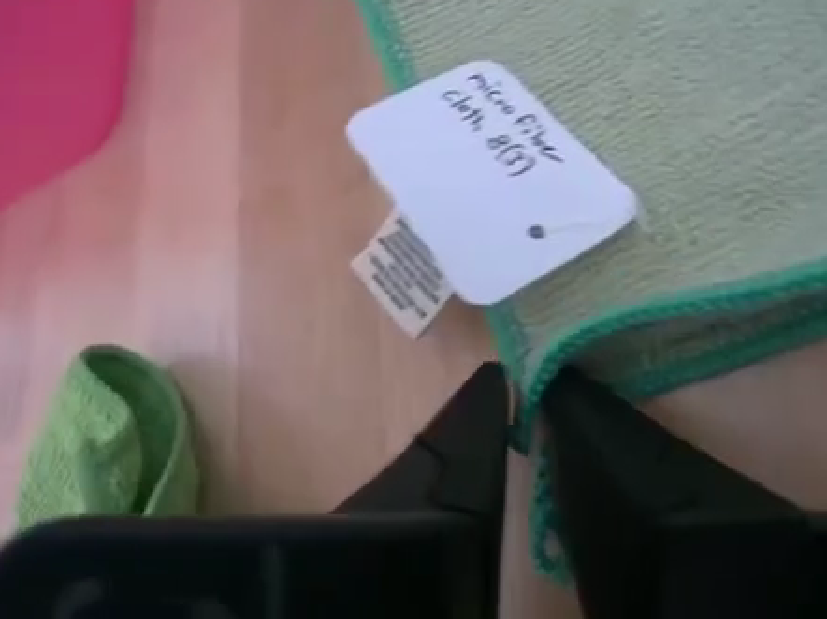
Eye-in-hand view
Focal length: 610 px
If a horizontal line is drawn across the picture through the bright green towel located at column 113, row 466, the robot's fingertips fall above it.
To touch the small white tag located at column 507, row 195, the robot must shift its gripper 0.2 inches left, 1.4 inches up and 0.3 inches forward.
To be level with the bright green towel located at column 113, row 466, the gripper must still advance 0.6 inches.
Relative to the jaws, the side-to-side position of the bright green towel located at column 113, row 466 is 3.6 inches left.
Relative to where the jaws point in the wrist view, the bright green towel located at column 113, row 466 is 1.1 inches down.
